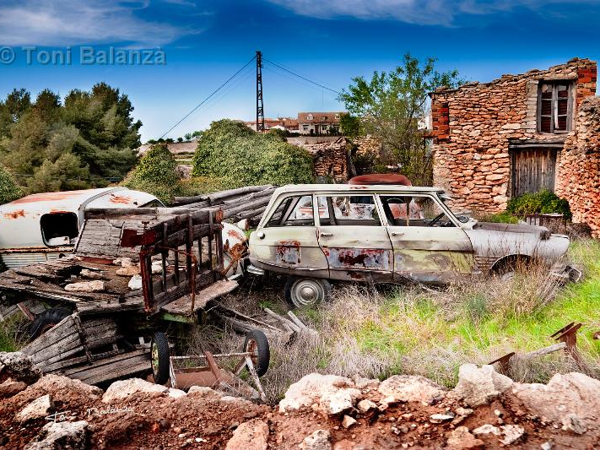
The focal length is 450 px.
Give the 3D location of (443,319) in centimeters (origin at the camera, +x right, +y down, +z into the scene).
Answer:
(180, 119, 574)

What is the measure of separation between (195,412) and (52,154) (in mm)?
18410

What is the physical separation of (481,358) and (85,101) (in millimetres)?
29208

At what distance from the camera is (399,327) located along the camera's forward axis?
560 cm

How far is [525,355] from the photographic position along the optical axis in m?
4.40

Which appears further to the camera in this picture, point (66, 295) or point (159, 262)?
point (159, 262)

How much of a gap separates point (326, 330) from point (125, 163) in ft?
71.5

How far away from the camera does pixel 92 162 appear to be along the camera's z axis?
23005 millimetres

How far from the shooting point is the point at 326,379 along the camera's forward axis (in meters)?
3.66

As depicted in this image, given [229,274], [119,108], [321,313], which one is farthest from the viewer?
[119,108]

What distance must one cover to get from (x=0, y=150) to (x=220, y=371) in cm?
1937

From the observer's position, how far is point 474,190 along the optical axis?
1512cm

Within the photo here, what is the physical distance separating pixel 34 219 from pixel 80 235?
83.9 inches

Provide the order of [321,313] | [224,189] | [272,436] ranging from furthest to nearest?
[224,189] > [321,313] > [272,436]

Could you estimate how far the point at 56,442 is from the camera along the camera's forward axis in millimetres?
2689

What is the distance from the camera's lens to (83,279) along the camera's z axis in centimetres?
620

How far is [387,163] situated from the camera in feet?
73.4

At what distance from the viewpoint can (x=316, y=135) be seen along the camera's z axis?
3848 cm

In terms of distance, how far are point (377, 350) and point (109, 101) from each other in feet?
102

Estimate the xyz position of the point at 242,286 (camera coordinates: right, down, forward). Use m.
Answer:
(-1.01, 1.08, 7.93)

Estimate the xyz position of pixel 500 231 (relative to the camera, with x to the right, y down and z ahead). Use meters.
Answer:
(2.96, 0.10, 6.79)

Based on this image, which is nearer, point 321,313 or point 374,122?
point 321,313

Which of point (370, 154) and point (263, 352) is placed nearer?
point (263, 352)
